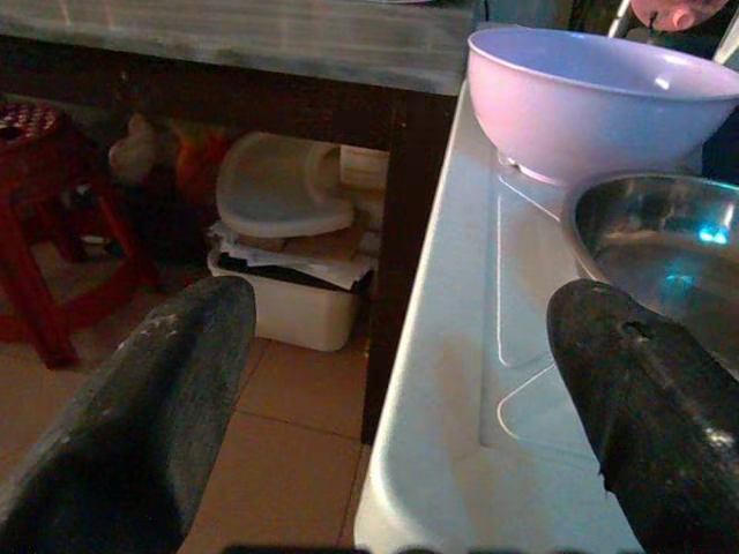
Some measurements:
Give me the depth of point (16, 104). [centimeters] Depth: 90.3cm.
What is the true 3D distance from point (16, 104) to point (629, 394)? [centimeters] Straight line: 115.9cm.
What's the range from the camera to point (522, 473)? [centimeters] Roughly 12.7cm from the viewpoint.
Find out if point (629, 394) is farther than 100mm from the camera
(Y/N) N
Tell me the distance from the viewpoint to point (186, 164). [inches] Close to 45.0in.
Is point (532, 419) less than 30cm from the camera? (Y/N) Y
